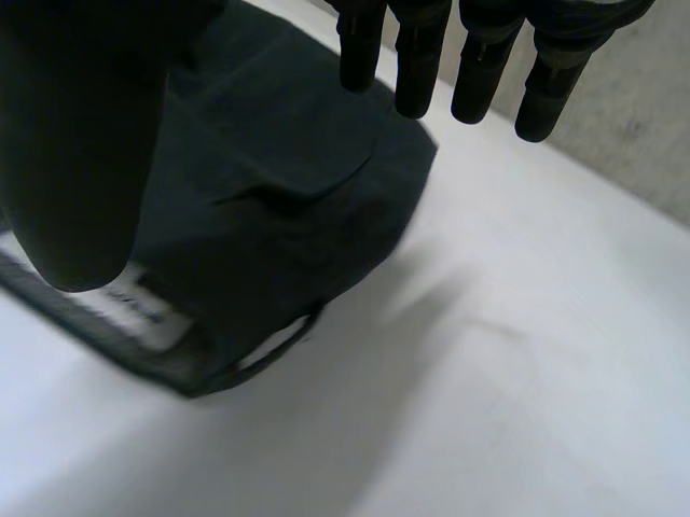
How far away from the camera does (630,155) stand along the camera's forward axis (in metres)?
0.579

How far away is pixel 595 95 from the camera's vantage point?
0.577 m

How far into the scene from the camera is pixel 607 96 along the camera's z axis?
1.872 feet

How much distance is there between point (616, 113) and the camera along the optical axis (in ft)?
1.877
